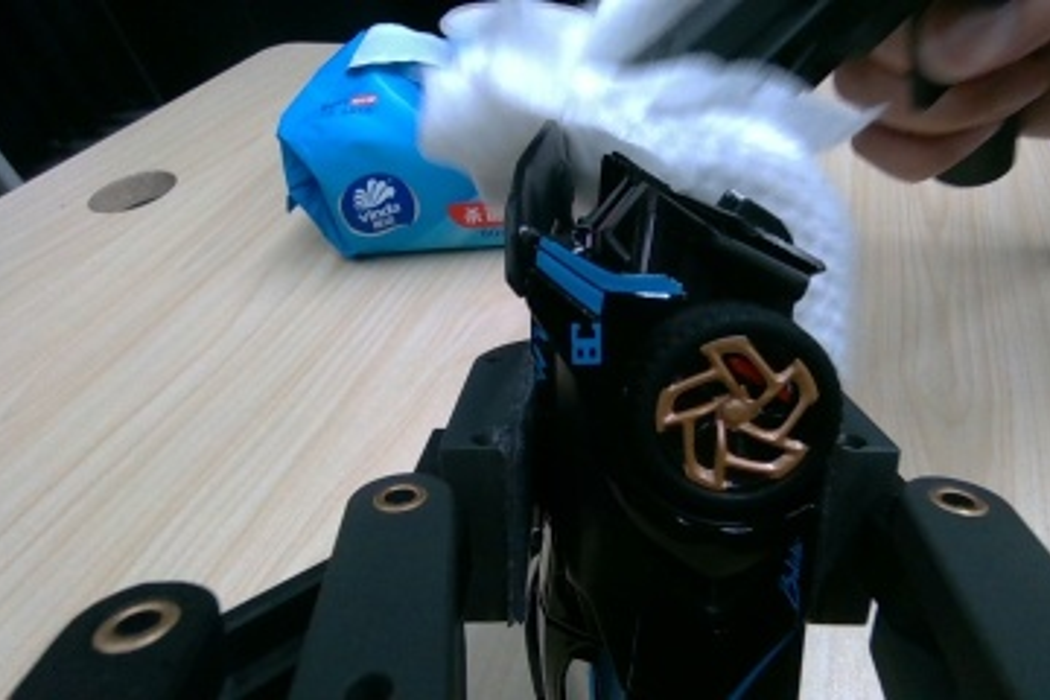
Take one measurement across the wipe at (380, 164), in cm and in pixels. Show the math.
Actual size ≈ 10.1 cm
Opposite edges: (343, 49), (408, 248)
Size in pixels = sqrt((408 - 343)^2 + (248 - 49)^2) = 209 px
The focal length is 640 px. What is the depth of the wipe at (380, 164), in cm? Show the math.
Distance = focal length * actual size / size in pixels = 640 * 10.1 / 209 = 30.9 cm
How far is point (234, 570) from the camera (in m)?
0.20
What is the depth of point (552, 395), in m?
0.09
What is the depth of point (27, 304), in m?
0.30
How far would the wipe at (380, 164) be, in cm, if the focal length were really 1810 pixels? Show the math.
Distance = focal length * actual size / size in pixels = 1810 * 10.1 / 209 = 87.5 cm
